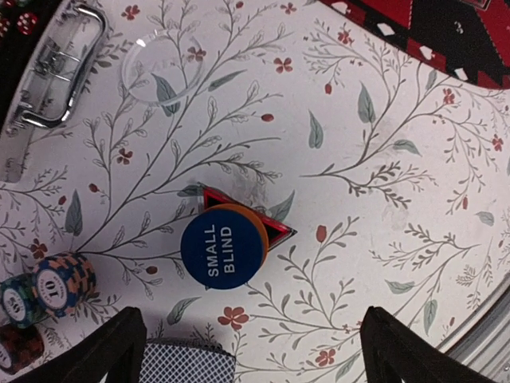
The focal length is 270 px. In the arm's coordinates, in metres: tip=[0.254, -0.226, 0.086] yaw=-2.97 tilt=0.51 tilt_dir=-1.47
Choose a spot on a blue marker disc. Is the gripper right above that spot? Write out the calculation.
Blue marker disc: pixel (221, 246)
Where the gripper would land: (249, 282)
Error right in the picture: about -0.016 m
Error up in the picture: about 0.022 m
Picture right, in the arm's axes = (cos(yaw), sin(yaw)) = (cos(-2.97), sin(-2.97)) = (-0.985, -0.171)
Picture up, in the arm's axes = (-sin(yaw), cos(yaw)) = (0.171, -0.985)
Move = error right * picture right + error up * picture up = -0.016 * (-0.985, -0.171) + 0.022 * (0.171, -0.985) = (0.020, -0.019) m
Goal = tip + move = (0.254, -0.226) + (0.020, -0.019) = (0.274, -0.245) m
Length of the move = sqrt(0.020^2 + (-0.019)^2) = 0.028 m
Lined up (within 0.02 m)? 0.028 >= 0.02, so no
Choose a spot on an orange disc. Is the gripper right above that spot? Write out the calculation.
Orange disc: pixel (243, 211)
Where the gripper would land: (249, 282)
Error right in the picture: about -0.004 m
Error up in the picture: about 0.042 m
Picture right, in the arm's axes = (cos(yaw), sin(yaw)) = (cos(-2.97), sin(-2.97)) = (-0.985, -0.171)
Picture up, in the arm's axes = (-sin(yaw), cos(yaw)) = (0.171, -0.985)
Move = error right * picture right + error up * picture up = -0.004 * (-0.985, -0.171) + 0.042 * (0.171, -0.985) = (0.011, -0.041) m
Goal = tip + move = (0.254, -0.226) + (0.011, -0.041) = (0.265, -0.267) m
Length of the move = sqrt(0.011^2 + (-0.041)^2) = 0.042 m
Lined up (within 0.02 m)? 0.042 >= 0.02, so no
